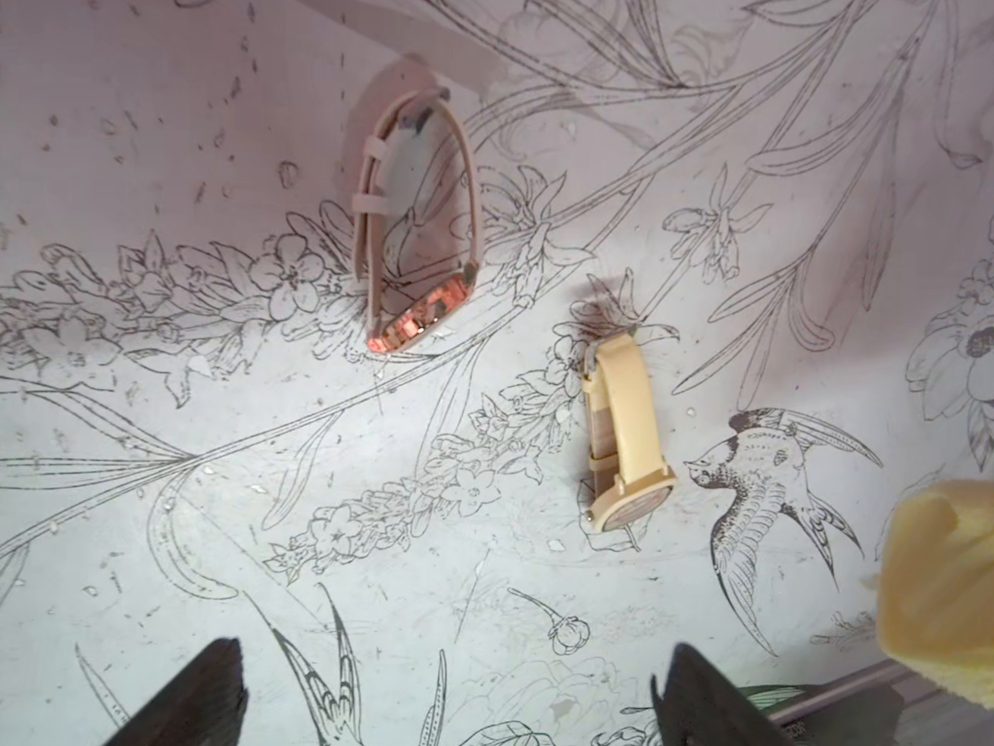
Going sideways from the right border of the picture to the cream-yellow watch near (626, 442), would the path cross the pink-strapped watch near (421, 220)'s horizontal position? no
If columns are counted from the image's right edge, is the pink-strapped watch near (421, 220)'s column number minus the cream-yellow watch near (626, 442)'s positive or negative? positive
